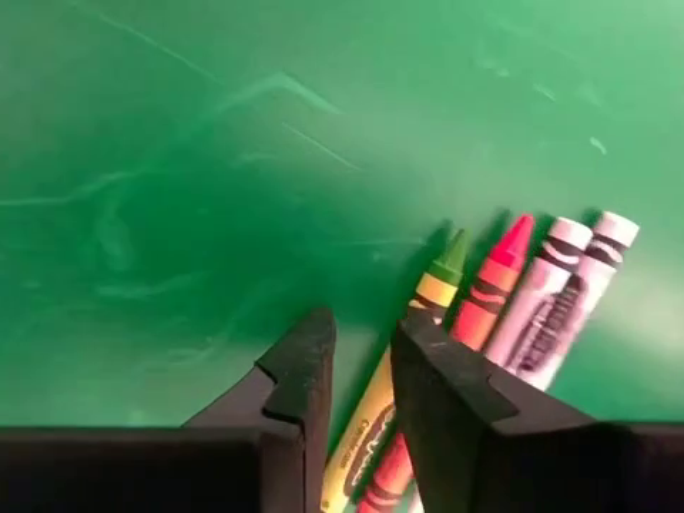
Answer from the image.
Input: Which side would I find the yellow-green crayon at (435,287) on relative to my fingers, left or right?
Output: right
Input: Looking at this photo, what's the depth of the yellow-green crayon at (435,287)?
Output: 11.3 cm
